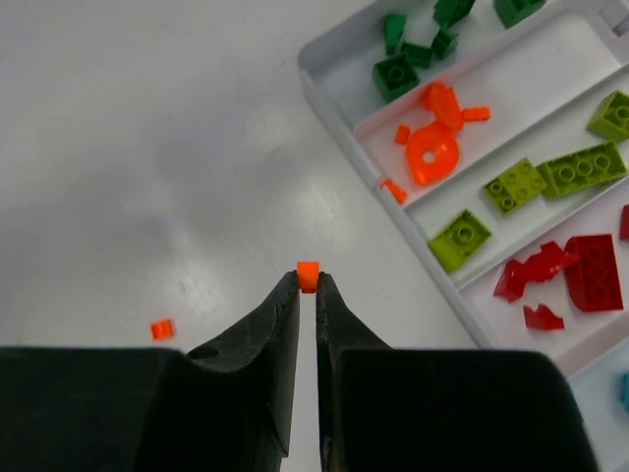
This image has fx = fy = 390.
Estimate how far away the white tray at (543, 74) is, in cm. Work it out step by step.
Real span ≈ 28.8 cm
Edges: (463, 20), (463, 323)
Span in pixels = 323 - 20 = 303 px
Distance = focal length * real span / span in pixels = 390 * 28.8 / 303 = 37.1 cm
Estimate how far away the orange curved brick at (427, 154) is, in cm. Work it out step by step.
Real span ≈ 4.5 cm
Edges: (407, 162), (457, 143)
Span in pixels = sqrt((457 - 407)^2 + (162 - 143)^2) = 53 px
Distance = focal length * real span / span in pixels = 390 * 4.5 / 53 = 33.1 cm
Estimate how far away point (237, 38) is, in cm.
38.3
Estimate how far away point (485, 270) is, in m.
0.32
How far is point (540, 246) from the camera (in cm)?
33.9
